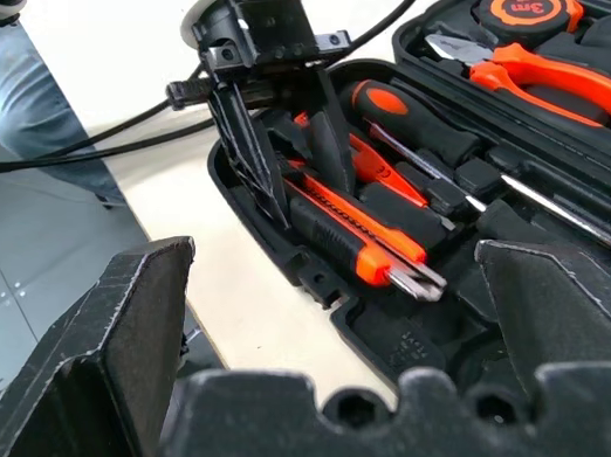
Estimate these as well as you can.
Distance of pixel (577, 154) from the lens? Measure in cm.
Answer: 22.6 cm
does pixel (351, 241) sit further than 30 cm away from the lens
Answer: no
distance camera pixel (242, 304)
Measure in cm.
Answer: 23.1 cm
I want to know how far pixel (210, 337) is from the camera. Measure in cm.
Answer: 22.7 cm
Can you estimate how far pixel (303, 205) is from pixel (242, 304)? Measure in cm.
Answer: 6.0 cm
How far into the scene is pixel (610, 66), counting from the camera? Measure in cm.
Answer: 26.0 cm
